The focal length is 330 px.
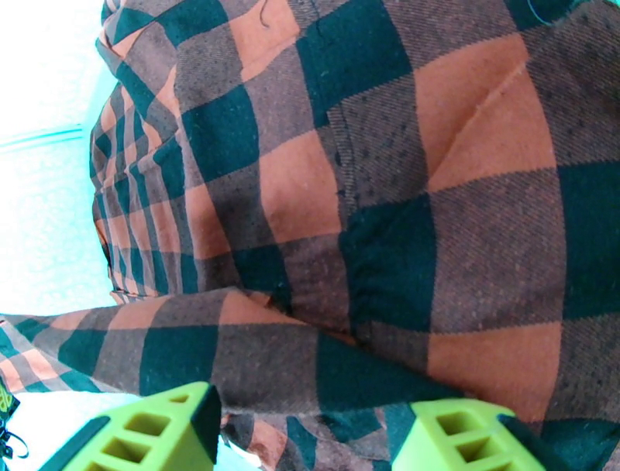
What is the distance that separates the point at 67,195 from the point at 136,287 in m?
0.469

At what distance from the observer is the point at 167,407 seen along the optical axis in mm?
71

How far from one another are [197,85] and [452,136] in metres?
0.127

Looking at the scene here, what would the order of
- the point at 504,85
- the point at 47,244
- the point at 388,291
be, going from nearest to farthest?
the point at 504,85, the point at 388,291, the point at 47,244

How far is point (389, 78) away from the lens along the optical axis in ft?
0.298

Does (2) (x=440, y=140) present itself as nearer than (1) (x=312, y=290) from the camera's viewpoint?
Yes

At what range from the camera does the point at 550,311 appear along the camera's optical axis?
0.065 meters

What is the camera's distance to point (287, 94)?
12.2 centimetres

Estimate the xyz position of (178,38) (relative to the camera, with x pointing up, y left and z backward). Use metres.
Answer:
(0.110, 0.071, -0.140)

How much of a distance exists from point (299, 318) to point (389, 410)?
68mm

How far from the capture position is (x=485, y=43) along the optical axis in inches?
2.62

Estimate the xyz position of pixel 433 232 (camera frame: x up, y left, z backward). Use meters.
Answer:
(0.002, -0.036, -0.089)

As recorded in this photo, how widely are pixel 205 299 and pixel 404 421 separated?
9.8cm

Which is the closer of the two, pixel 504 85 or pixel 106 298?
pixel 504 85

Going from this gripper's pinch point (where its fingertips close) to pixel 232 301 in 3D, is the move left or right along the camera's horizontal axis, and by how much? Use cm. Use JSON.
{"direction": "left", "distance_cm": 3.4}

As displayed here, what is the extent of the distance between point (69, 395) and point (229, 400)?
770 mm

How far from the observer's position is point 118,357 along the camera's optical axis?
13.0 centimetres

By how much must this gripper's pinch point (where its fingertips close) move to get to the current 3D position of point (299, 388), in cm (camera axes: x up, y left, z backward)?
(0.0, 0.5, -1.0)

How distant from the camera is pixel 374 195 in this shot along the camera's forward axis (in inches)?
4.05

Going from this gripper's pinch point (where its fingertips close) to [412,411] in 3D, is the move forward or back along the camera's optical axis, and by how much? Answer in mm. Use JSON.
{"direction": "back", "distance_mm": 21}

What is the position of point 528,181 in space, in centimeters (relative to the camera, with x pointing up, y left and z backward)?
(1.5, -5.6, -6.8)

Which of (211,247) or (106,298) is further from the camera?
(106,298)

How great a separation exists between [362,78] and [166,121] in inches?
5.83

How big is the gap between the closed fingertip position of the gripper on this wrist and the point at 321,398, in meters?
0.005

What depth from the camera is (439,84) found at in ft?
0.262

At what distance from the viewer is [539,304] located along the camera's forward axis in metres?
0.067

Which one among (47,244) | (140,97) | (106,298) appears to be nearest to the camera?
(140,97)
